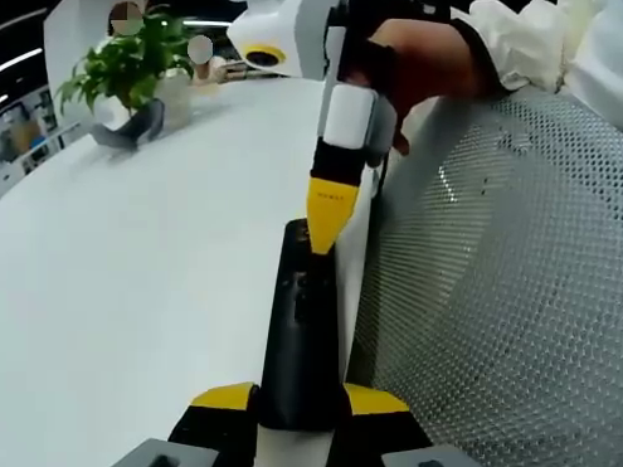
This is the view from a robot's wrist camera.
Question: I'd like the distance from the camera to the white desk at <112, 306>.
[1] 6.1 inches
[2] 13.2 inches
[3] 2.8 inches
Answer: [1]

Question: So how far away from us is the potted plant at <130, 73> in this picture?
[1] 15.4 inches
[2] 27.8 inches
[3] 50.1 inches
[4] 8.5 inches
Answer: [1]

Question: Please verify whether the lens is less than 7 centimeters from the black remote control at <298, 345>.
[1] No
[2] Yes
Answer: [1]

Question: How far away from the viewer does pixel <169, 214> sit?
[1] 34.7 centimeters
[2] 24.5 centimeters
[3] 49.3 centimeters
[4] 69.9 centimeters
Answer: [2]

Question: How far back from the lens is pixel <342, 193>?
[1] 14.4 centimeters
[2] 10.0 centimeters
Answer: [1]

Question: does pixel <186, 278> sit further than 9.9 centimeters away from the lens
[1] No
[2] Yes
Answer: [2]

